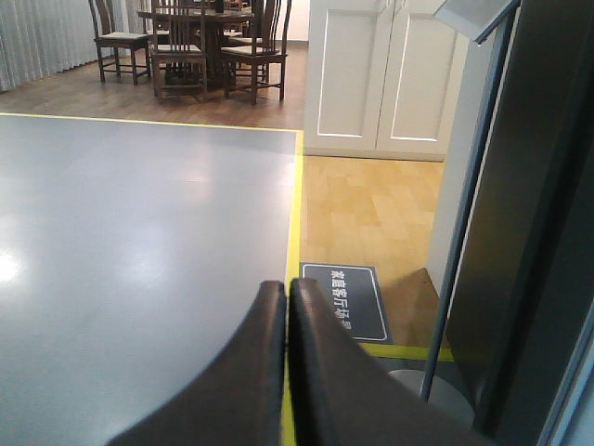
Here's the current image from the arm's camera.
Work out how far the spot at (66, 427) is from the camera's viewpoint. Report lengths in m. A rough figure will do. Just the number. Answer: 1.2
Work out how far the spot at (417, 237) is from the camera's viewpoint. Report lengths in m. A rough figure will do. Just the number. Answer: 2.2
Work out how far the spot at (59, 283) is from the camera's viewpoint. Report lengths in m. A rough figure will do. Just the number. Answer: 1.7
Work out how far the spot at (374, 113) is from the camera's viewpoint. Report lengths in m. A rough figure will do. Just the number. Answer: 3.1
